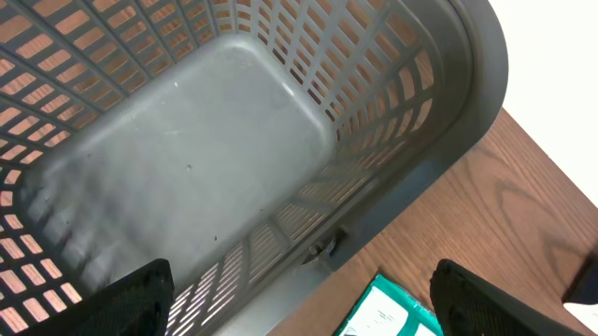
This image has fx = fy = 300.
In the gripper's frame, the green packet's up/down displacement from the approach line is 11.2 inches down.
The off-center distance of the grey basket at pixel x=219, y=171 from the gripper centerline is 4.3 inches to the left.
Measured against the claw, the green packet lies right.
Ignoring sideways offset, the green packet is ahead of the fingertips along the tool axis by 8.2 inches.
